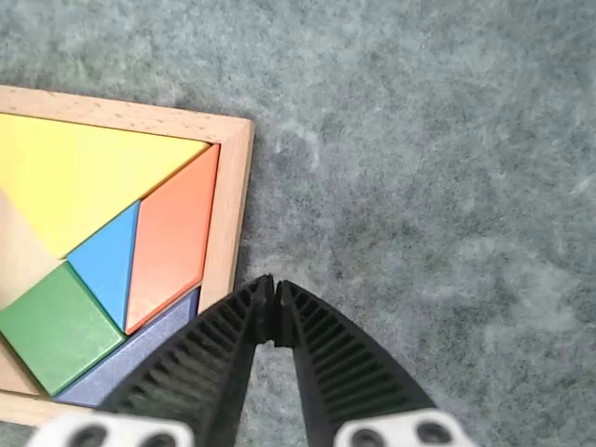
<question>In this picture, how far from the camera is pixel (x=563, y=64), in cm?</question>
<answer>15.1 cm</answer>
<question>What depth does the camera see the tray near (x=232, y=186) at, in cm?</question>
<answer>14.8 cm</answer>
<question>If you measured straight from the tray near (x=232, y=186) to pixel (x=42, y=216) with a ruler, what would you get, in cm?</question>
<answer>6.9 cm</answer>
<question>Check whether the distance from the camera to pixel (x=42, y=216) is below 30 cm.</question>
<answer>Yep</answer>
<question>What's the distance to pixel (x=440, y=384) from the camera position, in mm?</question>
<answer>157 mm</answer>
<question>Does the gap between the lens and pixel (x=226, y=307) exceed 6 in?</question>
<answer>Nope</answer>
